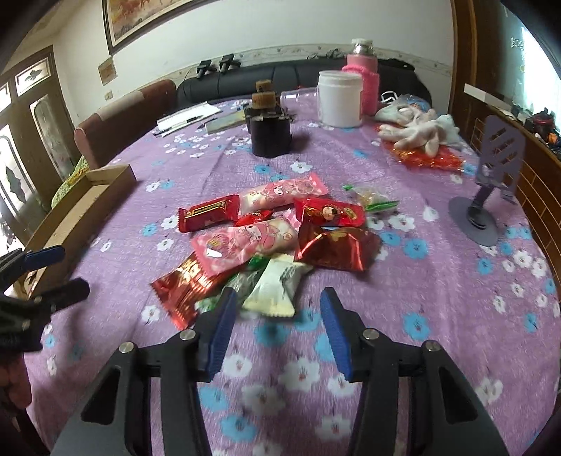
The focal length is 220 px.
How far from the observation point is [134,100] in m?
1.061

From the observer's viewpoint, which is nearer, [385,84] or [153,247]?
[153,247]

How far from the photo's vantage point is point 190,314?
14.1cm

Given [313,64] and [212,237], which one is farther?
[313,64]

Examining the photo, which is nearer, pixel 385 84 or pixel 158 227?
pixel 158 227

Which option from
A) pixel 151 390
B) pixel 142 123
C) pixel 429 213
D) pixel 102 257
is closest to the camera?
pixel 151 390

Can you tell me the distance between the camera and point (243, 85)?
117.5cm

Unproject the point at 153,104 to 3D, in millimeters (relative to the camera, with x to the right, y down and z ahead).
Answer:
(-991, -1032, 1243)

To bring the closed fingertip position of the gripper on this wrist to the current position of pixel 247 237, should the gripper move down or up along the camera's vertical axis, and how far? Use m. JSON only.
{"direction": "up", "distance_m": 0.035}

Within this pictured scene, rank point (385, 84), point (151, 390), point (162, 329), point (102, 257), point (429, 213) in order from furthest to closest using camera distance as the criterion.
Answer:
point (385, 84), point (102, 257), point (429, 213), point (162, 329), point (151, 390)

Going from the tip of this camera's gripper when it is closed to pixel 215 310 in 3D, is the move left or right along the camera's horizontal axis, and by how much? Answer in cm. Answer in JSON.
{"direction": "left", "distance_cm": 3.2}

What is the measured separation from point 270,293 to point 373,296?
76 mm

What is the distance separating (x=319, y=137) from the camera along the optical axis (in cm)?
29.0

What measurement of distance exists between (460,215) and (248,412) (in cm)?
28.0

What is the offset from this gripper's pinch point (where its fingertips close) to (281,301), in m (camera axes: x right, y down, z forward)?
(0.000, 0.006, 0.006)

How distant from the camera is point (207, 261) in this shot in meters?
0.149

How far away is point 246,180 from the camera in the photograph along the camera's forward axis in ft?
0.856

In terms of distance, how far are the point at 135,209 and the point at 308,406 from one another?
1.013 feet

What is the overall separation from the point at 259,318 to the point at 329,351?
0.177 ft

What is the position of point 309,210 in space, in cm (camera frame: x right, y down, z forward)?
(2.7, -2.2, 18.7)

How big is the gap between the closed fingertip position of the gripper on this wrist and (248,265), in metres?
0.040

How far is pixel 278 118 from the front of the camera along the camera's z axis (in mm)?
257

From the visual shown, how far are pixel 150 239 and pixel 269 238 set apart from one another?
14.4cm

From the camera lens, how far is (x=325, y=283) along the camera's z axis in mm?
157

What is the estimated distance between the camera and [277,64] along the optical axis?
44.38 inches

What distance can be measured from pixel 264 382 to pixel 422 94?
160.8 centimetres

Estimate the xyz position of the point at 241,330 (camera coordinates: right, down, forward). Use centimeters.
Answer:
(-2.7, 6.7, 14.0)
